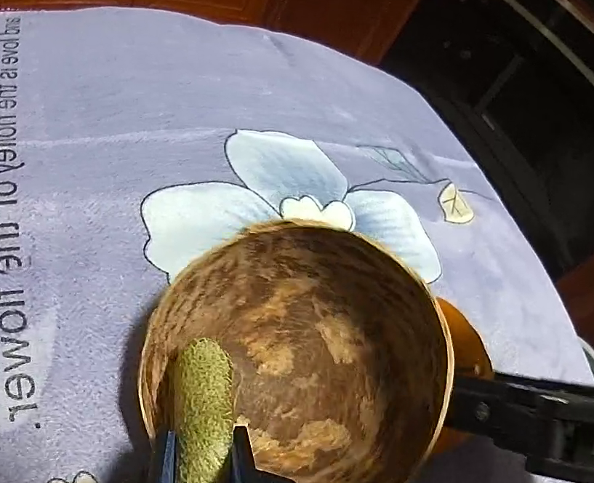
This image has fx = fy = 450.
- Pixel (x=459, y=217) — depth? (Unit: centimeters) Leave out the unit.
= 30.5
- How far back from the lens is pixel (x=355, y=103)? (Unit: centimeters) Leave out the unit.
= 34.3
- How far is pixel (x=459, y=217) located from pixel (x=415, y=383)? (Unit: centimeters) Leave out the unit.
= 18.8
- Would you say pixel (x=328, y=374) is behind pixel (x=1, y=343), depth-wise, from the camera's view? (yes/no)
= yes
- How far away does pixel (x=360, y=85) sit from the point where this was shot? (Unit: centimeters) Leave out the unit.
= 37.1
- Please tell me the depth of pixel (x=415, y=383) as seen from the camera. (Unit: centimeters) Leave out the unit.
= 14.5
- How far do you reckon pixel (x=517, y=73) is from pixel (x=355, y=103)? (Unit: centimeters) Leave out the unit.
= 55.1
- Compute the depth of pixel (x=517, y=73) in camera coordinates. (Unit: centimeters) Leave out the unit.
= 70.5
